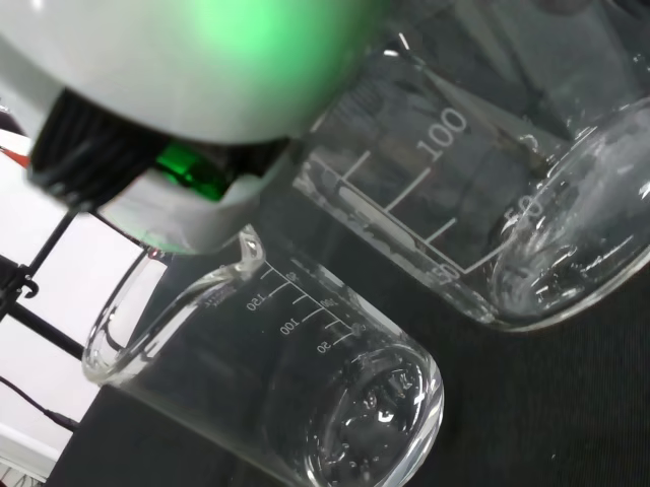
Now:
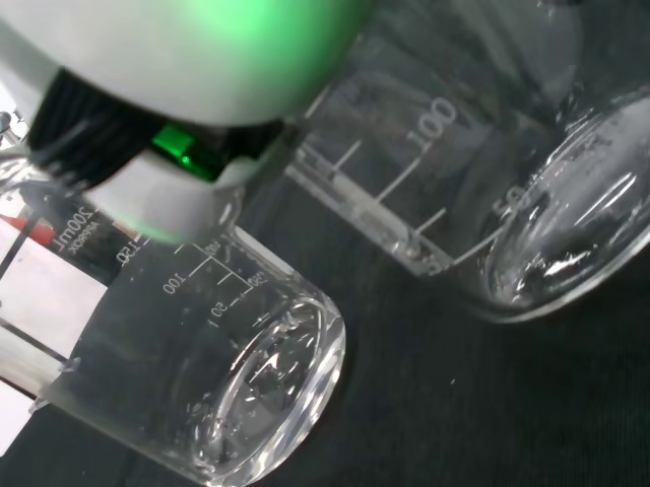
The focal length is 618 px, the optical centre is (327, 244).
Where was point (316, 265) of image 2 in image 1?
[402, 307]
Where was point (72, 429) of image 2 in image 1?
[153, 418]
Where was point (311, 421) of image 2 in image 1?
[420, 462]
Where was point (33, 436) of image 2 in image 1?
[106, 416]
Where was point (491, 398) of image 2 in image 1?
[591, 474]
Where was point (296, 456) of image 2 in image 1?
out of view
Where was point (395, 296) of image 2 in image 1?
[490, 359]
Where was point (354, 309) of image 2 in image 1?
[450, 363]
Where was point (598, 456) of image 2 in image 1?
out of view
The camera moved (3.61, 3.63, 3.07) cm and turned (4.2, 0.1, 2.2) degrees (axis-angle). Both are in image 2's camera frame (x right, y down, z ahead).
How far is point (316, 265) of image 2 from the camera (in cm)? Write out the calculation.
In image 1: (402, 307)
Lens distortion: small
Without the rotation = (402, 307) rotated by (-4.2, -0.1, -2.2) degrees = (405, 350)
Disparity in x = 405 - 316 = 89 px
Pixels from centre = 405 - 327 = 78 px
Depth = (focal length * move right - pixels from centre * move ahead) / disparity = (618 * 3.61 - 78 * 3.07) / 89 = (2230.98 - 239.46) / 89 = 1991.52 / 89 = 22.4 cm
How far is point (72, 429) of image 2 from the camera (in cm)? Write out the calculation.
In image 1: (153, 418)
Lens distortion: small
Without the rotation = (153, 418) rotated by (-4.2, -0.1, -2.2) degrees = (155, 475)
Disparity in x = 155 - 72 = 83 px
Pixels from centre = 155 - 327 = -172 px
Depth = (focal length * move right - pixels from centre * move ahead) / disparity = (618 * 3.61 - (-172) * 3.07) / 83 = (2230.98 - (-528.04)) / 83 = 2759.02 / 83 = 33.2 cm
